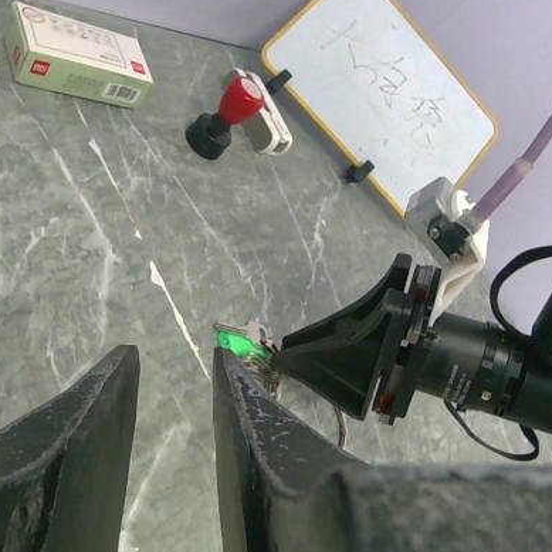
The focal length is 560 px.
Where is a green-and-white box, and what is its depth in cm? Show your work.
Pixel: (60, 54)
Opposite edges: (6, 38), (151, 83)
Size in the image = √((151 - 6)² + (83 - 38)²) = 152 px
Physical size ≈ 11.8 cm
Distance from the camera = focal length × physical size / size in the image = 560 × 11.8 / 152 = 43.5 cm
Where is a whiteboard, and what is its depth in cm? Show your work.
Pixel: (372, 83)
Opposite edges: (306, 6), (462, 180)
Size in the image = √((462 - 306)² + (180 - 6)²) = 234 px
Physical size ≈ 29.7 cm
Distance from the camera = focal length × physical size / size in the image = 560 × 29.7 / 234 = 71.1 cm
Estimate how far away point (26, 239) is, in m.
0.360
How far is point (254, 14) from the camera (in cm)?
69.7
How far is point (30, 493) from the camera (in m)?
0.060
